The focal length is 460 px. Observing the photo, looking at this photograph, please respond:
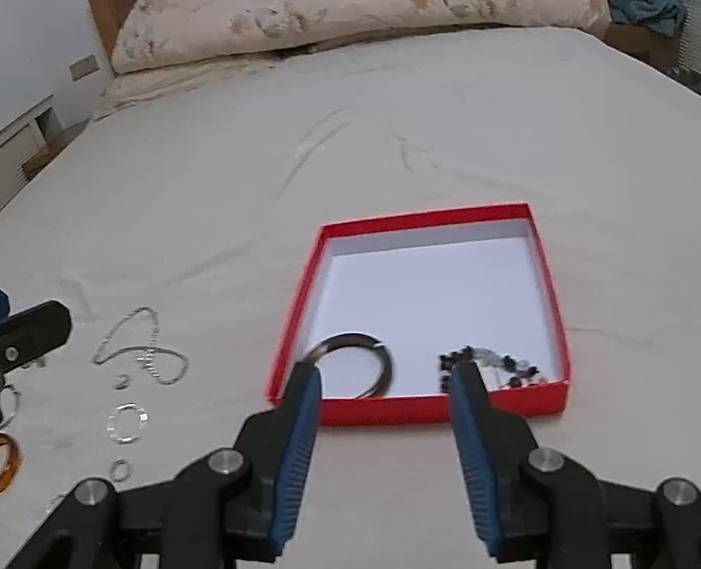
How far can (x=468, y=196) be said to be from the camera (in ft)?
1.637

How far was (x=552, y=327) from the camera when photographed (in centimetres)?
31.7

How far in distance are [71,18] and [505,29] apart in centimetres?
183.4

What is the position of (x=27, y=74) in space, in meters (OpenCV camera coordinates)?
(-1.545, -0.940, 1.587)

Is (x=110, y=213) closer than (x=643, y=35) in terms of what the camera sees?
Yes

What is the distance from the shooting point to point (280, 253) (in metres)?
0.495

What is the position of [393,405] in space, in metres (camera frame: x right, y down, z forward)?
(0.027, 0.077, 0.285)

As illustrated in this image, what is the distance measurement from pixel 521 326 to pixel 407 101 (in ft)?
1.851

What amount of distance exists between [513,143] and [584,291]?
29.8 centimetres

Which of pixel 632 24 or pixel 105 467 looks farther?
pixel 632 24

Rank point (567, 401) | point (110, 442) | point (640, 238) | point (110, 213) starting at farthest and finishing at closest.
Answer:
point (110, 213) > point (640, 238) > point (110, 442) > point (567, 401)

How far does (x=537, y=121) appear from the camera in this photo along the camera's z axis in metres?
0.614

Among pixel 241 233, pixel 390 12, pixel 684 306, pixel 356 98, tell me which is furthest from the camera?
pixel 390 12

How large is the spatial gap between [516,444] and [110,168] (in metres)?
1.035

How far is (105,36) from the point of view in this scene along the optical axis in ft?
5.137

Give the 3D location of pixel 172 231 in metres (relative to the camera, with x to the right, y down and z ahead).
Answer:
(-0.244, -0.069, 0.594)

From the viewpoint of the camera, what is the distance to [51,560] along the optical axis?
57 mm

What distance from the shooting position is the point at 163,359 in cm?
41.0

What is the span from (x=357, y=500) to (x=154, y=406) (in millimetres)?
202

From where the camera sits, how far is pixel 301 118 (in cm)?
81.4

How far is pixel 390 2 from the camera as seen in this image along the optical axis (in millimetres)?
1116

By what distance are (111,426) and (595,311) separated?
425mm

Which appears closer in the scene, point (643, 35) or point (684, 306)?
point (684, 306)
